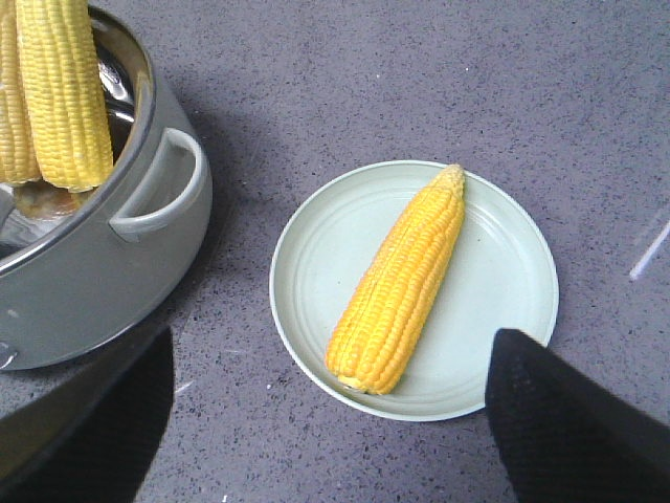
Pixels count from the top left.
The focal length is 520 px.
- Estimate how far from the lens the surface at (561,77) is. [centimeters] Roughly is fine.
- About 49 cm.
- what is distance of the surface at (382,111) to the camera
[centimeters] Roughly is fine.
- It's roughly 48 cm from the lens.
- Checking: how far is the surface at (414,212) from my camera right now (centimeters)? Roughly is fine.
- The camera is 37 cm from the surface at (414,212).
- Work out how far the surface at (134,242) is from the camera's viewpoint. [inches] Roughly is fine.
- Looks like 12 in.
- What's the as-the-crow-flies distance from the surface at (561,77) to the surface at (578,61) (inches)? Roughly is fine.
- approx 1 in
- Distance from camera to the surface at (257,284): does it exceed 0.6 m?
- No.
